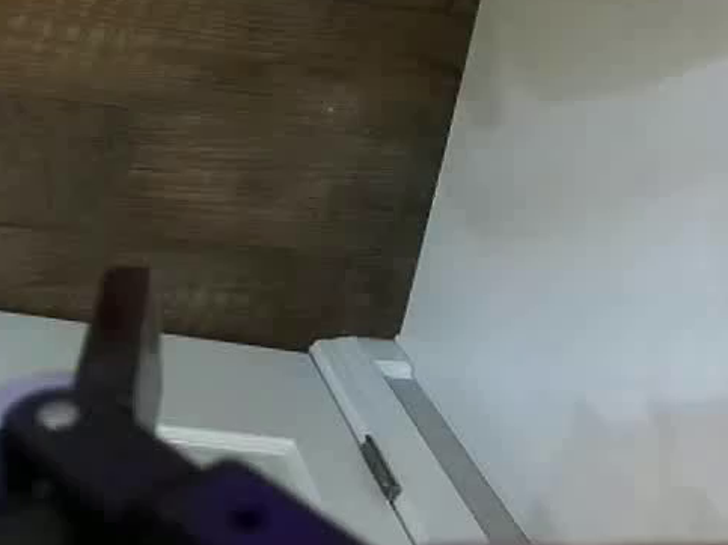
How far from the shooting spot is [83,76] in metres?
1.182

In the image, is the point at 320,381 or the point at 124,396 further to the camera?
the point at 320,381

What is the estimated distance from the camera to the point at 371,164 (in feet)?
4.388

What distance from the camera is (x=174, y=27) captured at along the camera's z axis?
1.192m

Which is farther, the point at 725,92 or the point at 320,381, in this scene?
the point at 320,381

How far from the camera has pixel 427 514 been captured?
110.0 cm

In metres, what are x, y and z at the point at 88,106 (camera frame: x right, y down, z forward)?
(-0.307, -0.185, 1.197)

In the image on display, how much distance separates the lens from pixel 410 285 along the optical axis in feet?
4.671

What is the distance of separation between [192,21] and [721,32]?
1.848 feet

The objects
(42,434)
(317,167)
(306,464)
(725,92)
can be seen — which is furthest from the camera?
(317,167)

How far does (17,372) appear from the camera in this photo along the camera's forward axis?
113.8 cm

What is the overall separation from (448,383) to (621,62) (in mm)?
451

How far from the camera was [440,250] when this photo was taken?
1348 mm

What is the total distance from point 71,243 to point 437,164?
0.453 metres

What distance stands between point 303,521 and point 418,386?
127.6 centimetres

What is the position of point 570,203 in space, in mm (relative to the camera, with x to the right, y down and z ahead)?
(195, -67, 1084)

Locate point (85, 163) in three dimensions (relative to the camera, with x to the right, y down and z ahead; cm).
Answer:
(-31.7, -12.4, 122.4)

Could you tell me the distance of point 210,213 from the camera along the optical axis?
129.7cm

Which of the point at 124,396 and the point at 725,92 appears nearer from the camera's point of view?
the point at 124,396

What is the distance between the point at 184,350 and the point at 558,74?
0.532 m

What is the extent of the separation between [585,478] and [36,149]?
668 mm

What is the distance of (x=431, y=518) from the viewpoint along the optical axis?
3.596 ft

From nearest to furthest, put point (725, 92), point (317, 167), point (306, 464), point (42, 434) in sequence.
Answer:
point (42, 434), point (725, 92), point (306, 464), point (317, 167)
